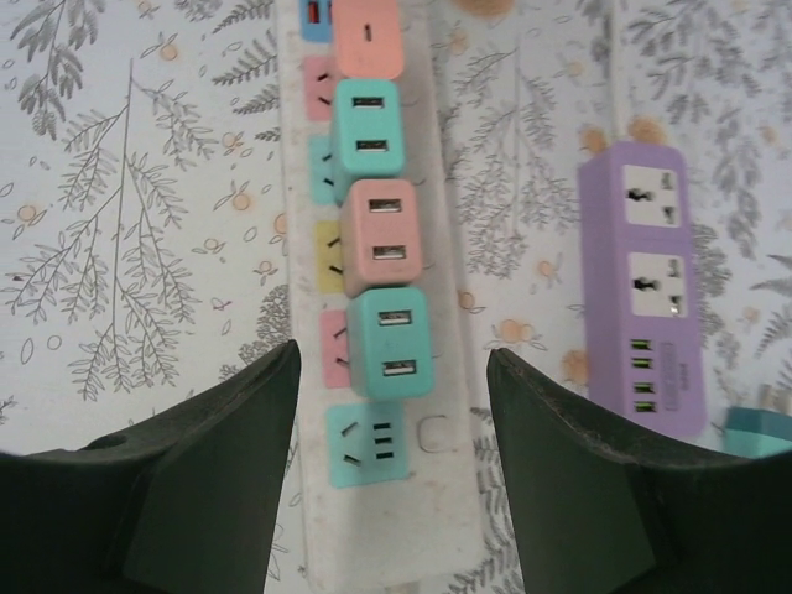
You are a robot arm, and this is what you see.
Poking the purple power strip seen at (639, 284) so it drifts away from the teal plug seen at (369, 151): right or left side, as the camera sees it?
left
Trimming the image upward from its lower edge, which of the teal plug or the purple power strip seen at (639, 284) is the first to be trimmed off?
the purple power strip
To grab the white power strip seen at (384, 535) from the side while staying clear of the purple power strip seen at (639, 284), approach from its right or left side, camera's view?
left
